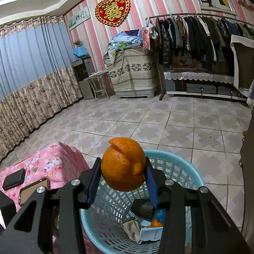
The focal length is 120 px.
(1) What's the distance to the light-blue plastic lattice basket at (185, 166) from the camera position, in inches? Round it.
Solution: 9 in
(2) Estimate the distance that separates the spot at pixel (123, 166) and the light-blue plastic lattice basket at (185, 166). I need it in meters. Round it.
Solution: 0.19 m
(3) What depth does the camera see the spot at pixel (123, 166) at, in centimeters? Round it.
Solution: 10 cm
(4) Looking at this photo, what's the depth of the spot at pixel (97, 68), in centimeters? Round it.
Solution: 256 cm
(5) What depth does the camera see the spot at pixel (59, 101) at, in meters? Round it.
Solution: 2.47 m
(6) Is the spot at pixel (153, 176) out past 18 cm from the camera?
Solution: no
